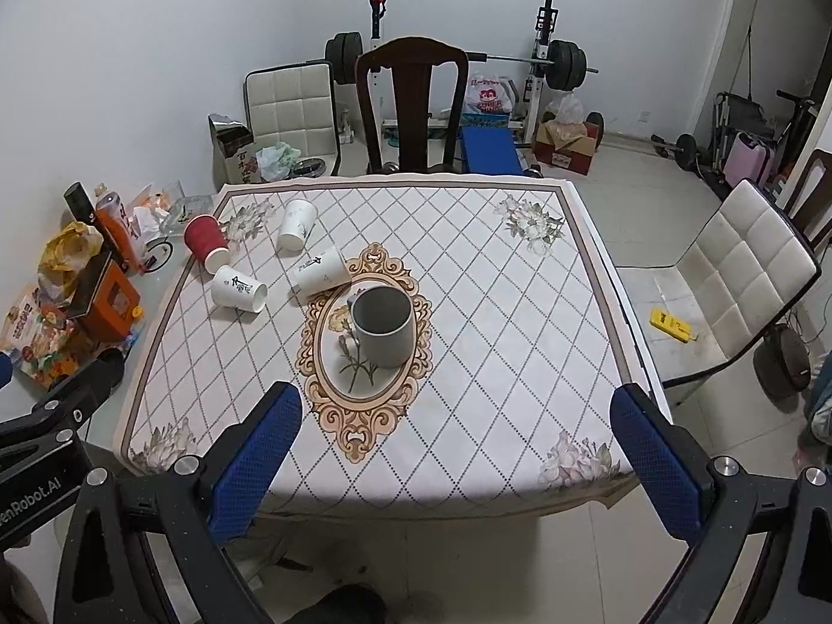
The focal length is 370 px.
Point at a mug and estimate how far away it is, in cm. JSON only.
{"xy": [382, 311], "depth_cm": 51.0}
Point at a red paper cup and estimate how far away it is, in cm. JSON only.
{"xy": [204, 237], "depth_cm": 59.5}
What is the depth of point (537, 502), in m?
0.44
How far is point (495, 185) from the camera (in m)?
0.84
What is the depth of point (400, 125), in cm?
130.8
